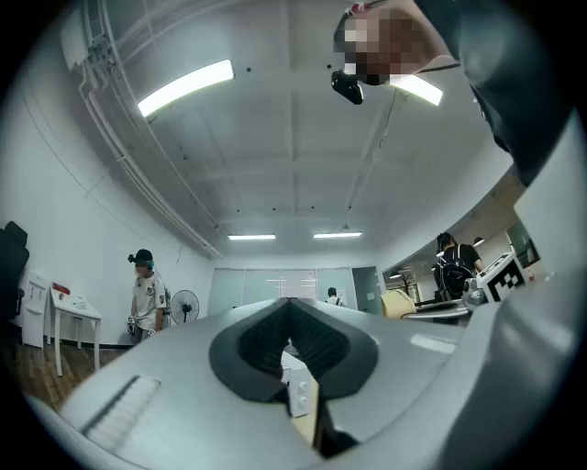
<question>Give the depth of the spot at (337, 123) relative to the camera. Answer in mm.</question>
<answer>2133 mm</answer>
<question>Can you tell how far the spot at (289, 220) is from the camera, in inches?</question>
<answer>176.0 in</answer>
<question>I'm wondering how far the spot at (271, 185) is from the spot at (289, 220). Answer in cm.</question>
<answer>140.5 cm</answer>
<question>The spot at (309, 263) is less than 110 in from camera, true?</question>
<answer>No</answer>
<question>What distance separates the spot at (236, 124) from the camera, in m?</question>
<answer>2.056 m</answer>
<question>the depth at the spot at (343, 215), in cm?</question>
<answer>433.0 cm</answer>
